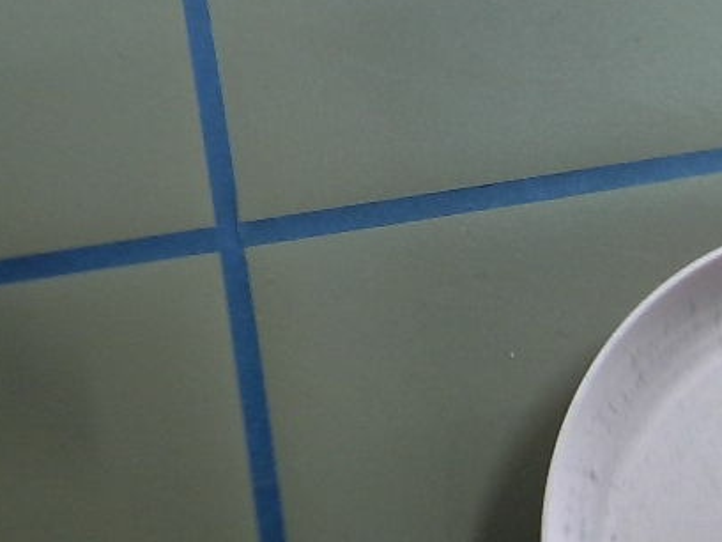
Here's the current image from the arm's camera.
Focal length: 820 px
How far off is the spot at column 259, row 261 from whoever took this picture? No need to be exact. 12 in.
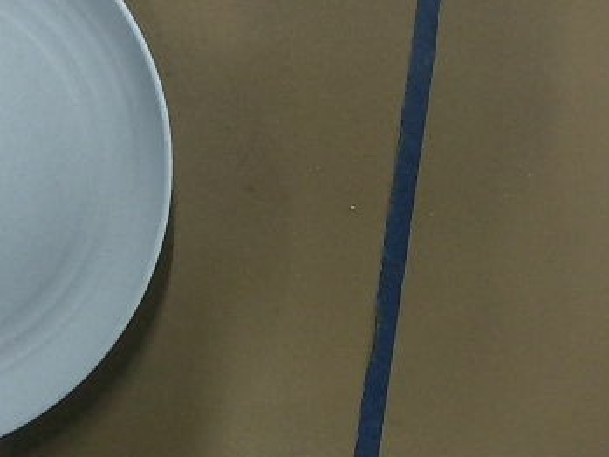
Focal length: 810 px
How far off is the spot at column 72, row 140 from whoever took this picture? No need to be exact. 12 in.
